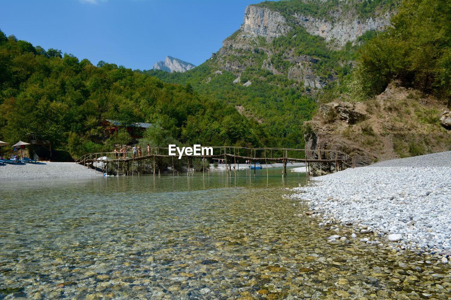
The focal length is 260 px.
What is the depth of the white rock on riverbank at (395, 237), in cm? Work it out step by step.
Edge pixels: (388, 237), (402, 237)
Physical size ~ 33.6 cm
Apparent size = 402 - 388 = 14 px
Distance = focal length * physical size / apparent size = 260 * 33.6 / 14 = 624.0 cm
